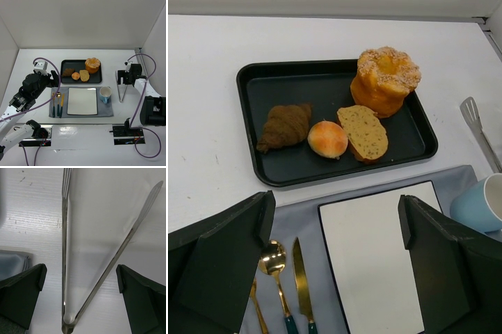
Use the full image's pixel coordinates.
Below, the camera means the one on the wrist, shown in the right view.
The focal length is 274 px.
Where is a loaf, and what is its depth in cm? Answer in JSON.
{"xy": [385, 80], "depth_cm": 47.5}
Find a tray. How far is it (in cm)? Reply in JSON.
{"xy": [297, 87], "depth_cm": 51.6}
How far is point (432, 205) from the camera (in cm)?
46.7
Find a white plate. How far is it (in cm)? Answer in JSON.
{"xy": [377, 257], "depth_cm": 41.3}
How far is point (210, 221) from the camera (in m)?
0.100
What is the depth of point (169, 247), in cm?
7.3
